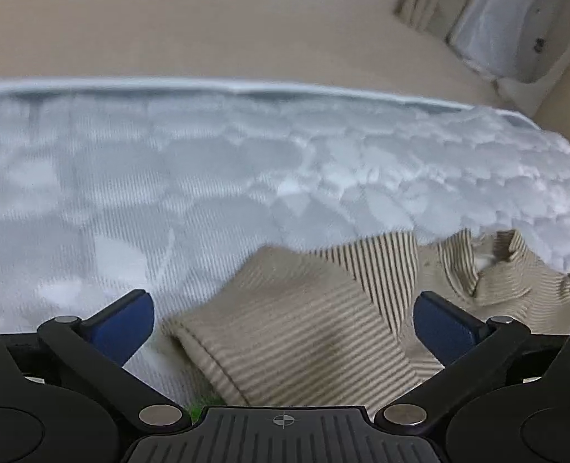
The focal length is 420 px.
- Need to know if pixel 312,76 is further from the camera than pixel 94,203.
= yes
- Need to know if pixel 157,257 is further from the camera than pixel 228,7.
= no
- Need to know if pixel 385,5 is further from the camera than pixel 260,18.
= yes
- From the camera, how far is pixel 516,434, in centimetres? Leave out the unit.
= 5.3
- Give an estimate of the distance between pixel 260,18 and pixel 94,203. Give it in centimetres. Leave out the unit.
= 79.4
